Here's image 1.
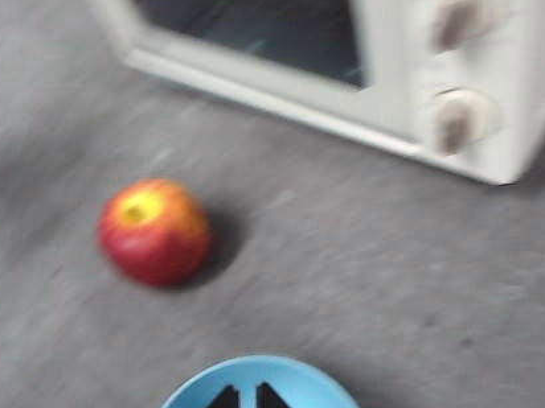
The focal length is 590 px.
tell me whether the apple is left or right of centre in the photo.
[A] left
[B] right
A

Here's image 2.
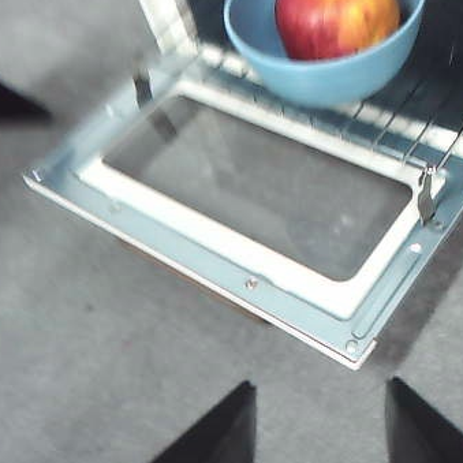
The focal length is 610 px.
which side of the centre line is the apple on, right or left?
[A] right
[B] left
A

